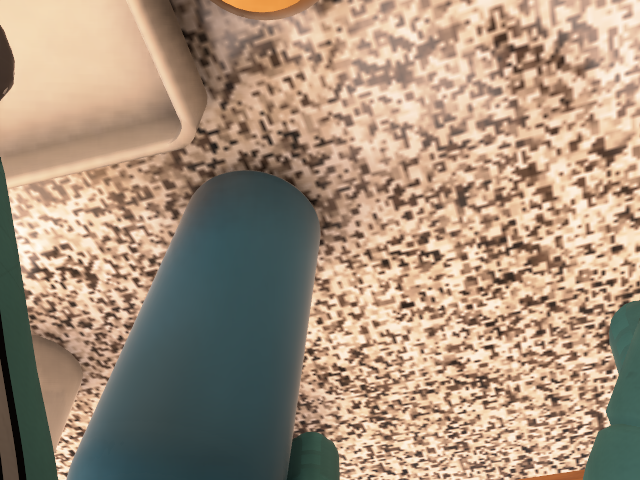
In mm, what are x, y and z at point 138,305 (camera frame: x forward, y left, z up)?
(310, 92, -33)

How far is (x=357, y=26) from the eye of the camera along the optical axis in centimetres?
22.0

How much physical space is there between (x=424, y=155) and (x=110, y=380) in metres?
0.148

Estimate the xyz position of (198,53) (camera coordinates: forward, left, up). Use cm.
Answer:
(22.8, 4.5, 6.9)

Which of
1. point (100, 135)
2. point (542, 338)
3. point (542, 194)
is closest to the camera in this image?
point (100, 135)

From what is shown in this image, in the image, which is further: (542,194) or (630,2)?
(542,194)

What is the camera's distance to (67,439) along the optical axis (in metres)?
0.384

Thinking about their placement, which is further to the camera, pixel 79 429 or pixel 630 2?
pixel 79 429

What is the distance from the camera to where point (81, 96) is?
23.4cm

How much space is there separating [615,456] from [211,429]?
127 millimetres

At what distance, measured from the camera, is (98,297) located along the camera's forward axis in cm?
30.7

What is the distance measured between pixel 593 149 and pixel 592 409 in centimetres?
17.6

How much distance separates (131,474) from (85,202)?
6.09 inches

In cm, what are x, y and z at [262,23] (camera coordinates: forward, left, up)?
(22.0, 2.1, 7.8)

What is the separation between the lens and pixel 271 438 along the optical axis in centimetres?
17.0

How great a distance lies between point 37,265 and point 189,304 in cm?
14.2

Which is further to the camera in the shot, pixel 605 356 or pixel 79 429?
pixel 79 429

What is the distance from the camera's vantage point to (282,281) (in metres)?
0.212

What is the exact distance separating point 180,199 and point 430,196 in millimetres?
109

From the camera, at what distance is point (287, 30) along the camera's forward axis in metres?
0.222

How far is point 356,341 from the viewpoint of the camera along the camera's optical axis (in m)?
0.322

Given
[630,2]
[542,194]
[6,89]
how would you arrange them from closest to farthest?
1. [6,89]
2. [630,2]
3. [542,194]

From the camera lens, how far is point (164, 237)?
282 millimetres
